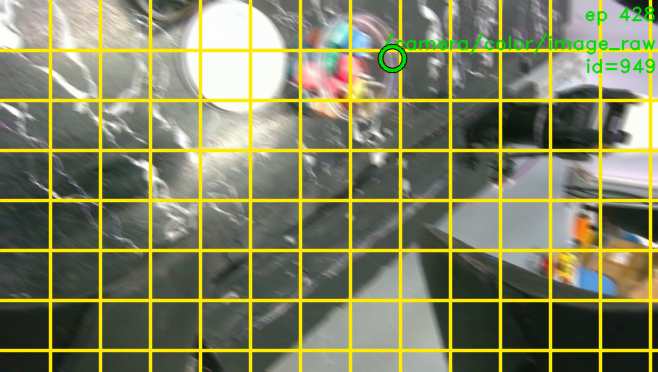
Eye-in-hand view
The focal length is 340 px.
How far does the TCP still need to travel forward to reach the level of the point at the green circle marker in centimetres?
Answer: 18.7
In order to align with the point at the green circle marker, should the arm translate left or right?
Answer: right
